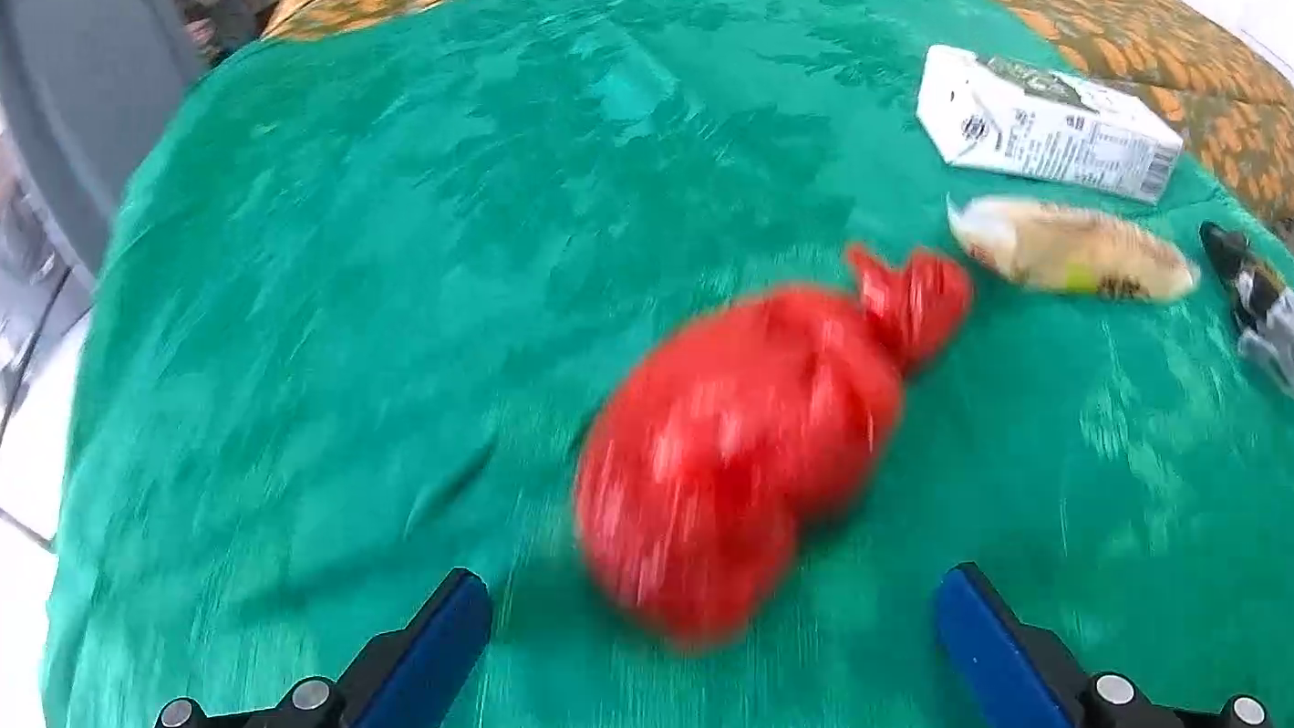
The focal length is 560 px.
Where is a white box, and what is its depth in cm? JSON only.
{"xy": [992, 114], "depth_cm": 17.0}
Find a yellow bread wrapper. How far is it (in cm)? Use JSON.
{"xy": [1048, 246], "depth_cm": 14.1}
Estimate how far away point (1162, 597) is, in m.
0.104
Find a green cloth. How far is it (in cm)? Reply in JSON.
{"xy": [395, 254], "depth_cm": 16.7}
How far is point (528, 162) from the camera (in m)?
0.191
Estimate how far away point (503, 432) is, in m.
0.130
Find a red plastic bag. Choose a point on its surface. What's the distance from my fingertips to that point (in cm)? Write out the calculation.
Where the fingertips would meet: pixel (714, 568), depth ≈ 13.1 cm
Red plastic bag: pixel (760, 419), depth ≈ 9.7 cm
Ahead = object depth − fingertip depth = 9.7 − 13.1 = -3.4 cm
Right of the fingertips ≈ 0.8 cm
Down from the fingertips ≈ -3.5 cm
Straight-line distance = √(ahead² + right² + down²) = √((-3.4)² + 0.8² + (-3.5)²) = 4.9 cm
